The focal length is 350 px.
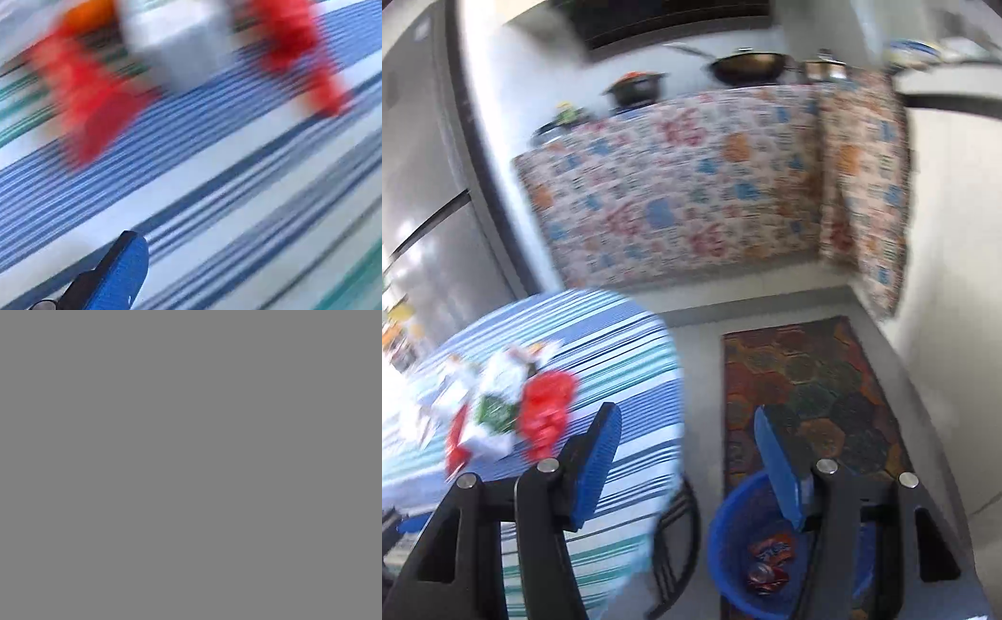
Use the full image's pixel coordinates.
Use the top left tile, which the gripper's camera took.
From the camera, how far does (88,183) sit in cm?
18.3

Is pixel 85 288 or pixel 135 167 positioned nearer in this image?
pixel 85 288

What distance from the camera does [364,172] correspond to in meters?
0.179

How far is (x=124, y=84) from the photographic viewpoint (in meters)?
0.222

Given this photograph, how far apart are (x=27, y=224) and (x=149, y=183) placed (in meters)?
0.071

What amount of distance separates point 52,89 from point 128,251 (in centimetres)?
15.6

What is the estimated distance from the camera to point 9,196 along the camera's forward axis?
180 mm

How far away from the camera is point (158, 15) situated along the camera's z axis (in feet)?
0.574

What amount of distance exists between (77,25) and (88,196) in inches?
4.35

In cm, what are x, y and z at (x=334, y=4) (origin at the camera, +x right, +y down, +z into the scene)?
(12.2, -13.5, 27.6)

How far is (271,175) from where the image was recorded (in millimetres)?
181

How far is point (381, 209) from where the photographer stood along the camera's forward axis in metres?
0.166

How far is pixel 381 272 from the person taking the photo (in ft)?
0.481

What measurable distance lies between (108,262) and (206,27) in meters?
0.121

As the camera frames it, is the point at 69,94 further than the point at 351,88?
No

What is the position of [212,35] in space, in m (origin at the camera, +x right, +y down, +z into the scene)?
(0.009, -0.061, 0.174)
